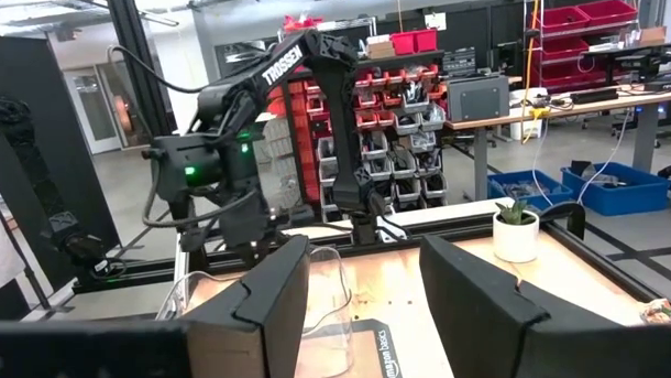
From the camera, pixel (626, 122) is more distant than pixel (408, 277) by 2926 mm.
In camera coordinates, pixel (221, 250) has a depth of 811 mm.
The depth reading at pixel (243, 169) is 456 mm.
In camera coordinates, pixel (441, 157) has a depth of 2335 mm.
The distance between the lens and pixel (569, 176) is 2666 mm.
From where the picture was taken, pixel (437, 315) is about 93 mm away.
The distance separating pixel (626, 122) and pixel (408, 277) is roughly 4127 mm.
